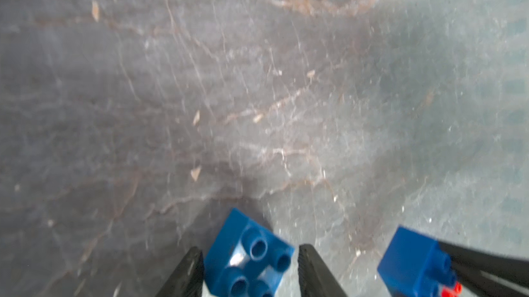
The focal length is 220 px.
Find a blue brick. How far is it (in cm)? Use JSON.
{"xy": [247, 260], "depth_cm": 9.9}
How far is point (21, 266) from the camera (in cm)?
7.4
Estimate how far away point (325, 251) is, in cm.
14.3
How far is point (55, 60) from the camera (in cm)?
7.7
